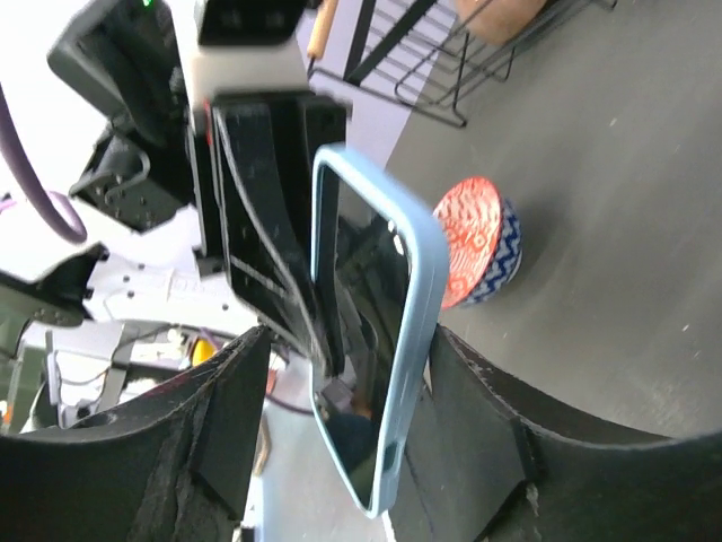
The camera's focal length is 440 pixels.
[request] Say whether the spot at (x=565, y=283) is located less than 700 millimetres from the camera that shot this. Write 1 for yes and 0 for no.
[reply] 1
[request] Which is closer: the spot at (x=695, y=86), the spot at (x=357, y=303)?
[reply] the spot at (x=357, y=303)
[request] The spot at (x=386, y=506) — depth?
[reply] 186 millimetres
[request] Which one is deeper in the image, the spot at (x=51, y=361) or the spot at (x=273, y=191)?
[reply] the spot at (x=51, y=361)
